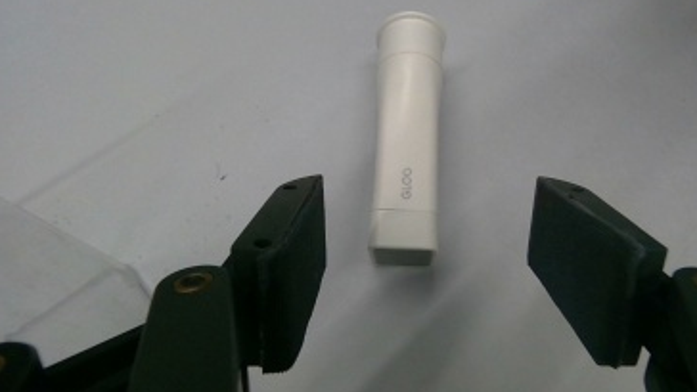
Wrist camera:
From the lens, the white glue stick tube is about 0.117m away.
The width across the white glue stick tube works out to 0.019m.
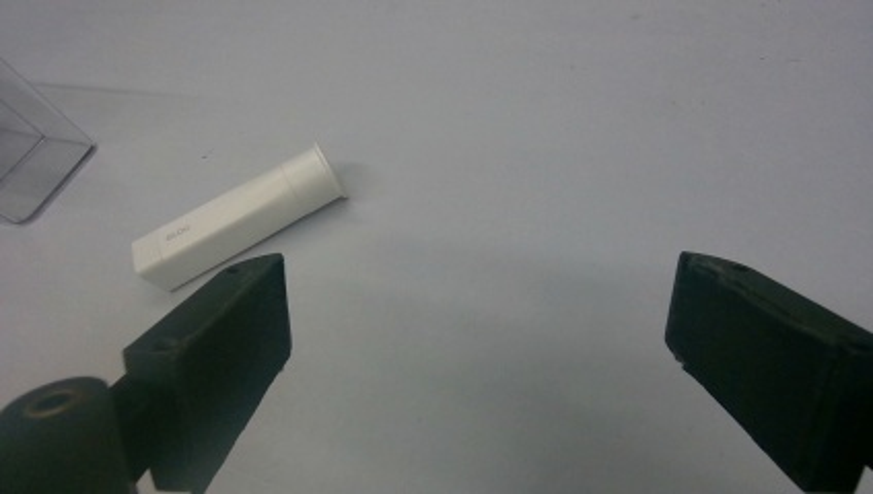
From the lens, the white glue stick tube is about 0.178m away.
